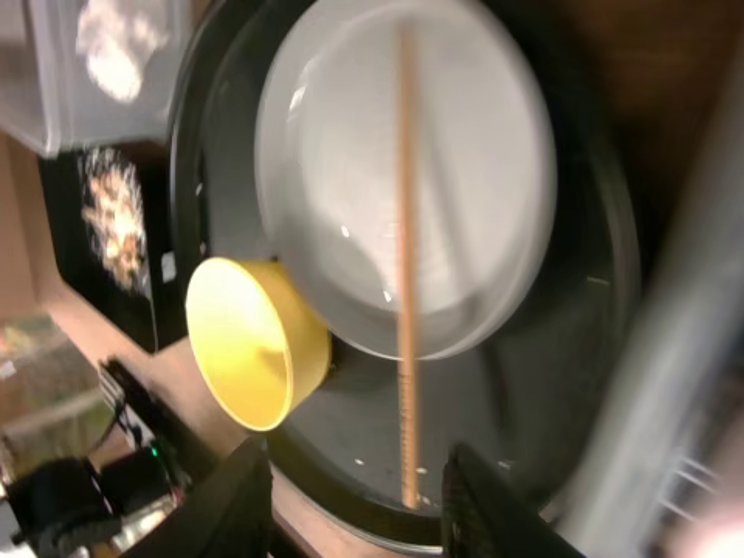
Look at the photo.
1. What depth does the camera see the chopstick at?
275 mm
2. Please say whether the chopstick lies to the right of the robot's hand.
Yes
